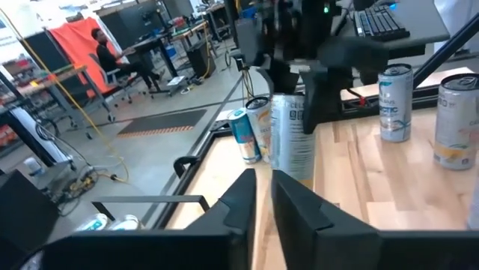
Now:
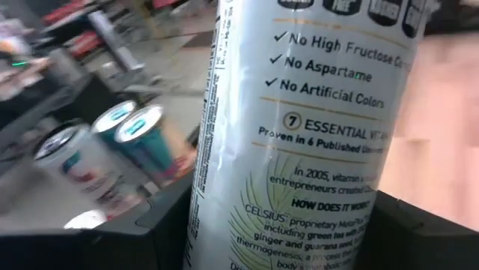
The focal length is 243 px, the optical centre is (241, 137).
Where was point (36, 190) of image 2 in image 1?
out of view
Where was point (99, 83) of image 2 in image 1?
[20, 181]
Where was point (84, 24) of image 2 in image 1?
[1, 119]
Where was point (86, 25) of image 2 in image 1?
[4, 120]
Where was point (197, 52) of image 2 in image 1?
[135, 136]
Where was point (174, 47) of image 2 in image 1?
[108, 132]
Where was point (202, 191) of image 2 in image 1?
moved
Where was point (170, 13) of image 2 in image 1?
[103, 101]
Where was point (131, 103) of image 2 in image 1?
[102, 213]
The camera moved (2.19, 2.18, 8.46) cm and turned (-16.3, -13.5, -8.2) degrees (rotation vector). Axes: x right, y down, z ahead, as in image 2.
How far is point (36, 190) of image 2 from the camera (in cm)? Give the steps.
Same point in image 1: out of view, so can't triangulate
Depth by eye: about 218.3 cm
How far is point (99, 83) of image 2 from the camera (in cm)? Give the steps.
Same point in image 1: (20, 181)
Lens distortion: small
Without the rotation = (20, 181) rotated by (16.3, 13.5, 8.2) degrees = (108, 86)
Parallax in x = 108 - 99 = 9 px, too small to triangulate
Depth by eye: about 227.6 cm
